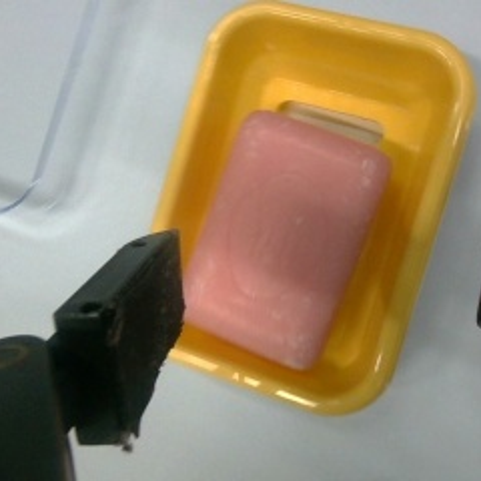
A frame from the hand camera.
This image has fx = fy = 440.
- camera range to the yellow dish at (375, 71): 16 cm
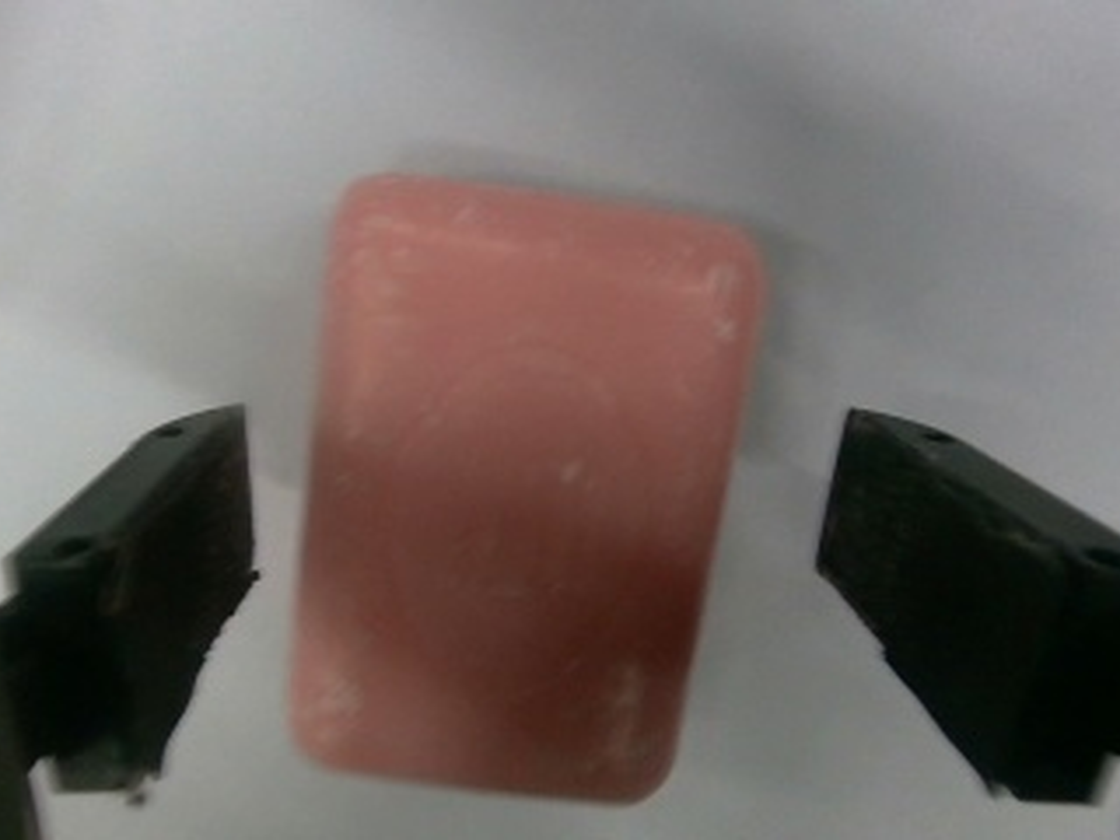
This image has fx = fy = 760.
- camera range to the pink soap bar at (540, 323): 9 cm
